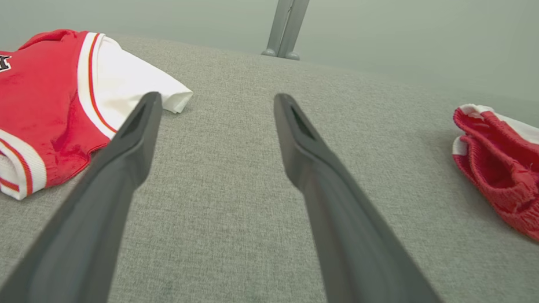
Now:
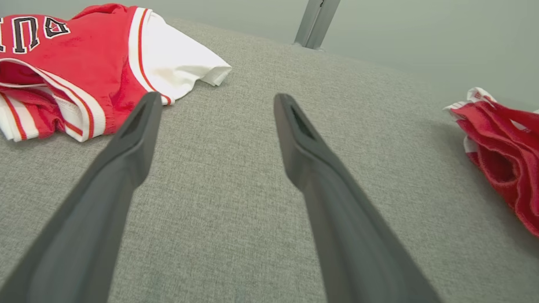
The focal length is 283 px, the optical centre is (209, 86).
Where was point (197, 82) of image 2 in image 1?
hidden
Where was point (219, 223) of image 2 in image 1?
[180, 283]
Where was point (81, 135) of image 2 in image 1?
[19, 192]
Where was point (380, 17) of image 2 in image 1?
[348, 18]
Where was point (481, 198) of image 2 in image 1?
[463, 211]
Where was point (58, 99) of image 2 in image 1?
out of view
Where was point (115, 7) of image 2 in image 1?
[64, 33]
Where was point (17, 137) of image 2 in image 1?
out of view
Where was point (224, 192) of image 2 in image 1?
[186, 242]
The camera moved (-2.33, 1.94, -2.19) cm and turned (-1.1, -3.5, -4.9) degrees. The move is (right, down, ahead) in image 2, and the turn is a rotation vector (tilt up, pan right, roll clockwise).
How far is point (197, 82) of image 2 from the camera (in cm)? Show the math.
In image 1: hidden, so can't triangulate
Depth by eye ≈ 30.8 cm
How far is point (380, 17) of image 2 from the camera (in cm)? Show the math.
In image 1: (348, 18)
Lens distortion: small
With the camera's turn undone = (348, 18) rotated by (1.1, 3.5, 4.9) degrees = (377, 23)
Disparity in y = 23 - 17 = 6 px, too small to triangulate
Depth by eye ≈ 70.6 cm
